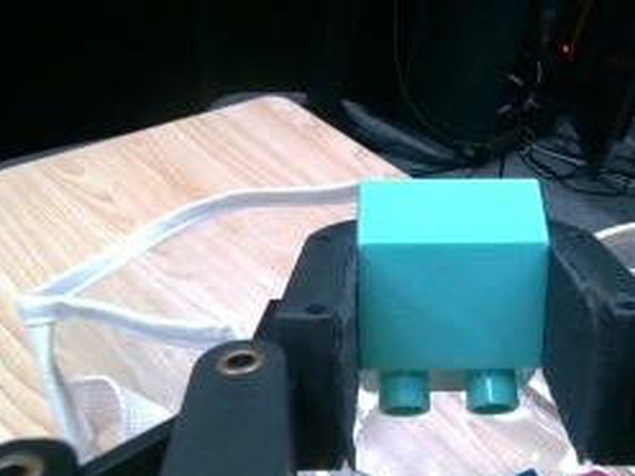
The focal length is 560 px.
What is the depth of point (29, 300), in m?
0.200
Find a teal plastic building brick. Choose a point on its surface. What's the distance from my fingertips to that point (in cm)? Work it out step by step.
Where the fingertips would meet: at (445, 258), depth ≈ 11.2 cm
Teal plastic building brick: at (451, 234), depth ≈ 9.3 cm
Ahead = object depth − fingertip depth = 9.3 − 11.2 = -1.9 cm
Right of the fingertips ≈ 0.0 cm
Down from the fingertips ≈ -0.5 cm
Distance = √(ahead² + right² + down²) = √((-1.9)² + 0.0² + (-0.5)²) = 2.0 cm
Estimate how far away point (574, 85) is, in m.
2.003
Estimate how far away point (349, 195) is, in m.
0.244
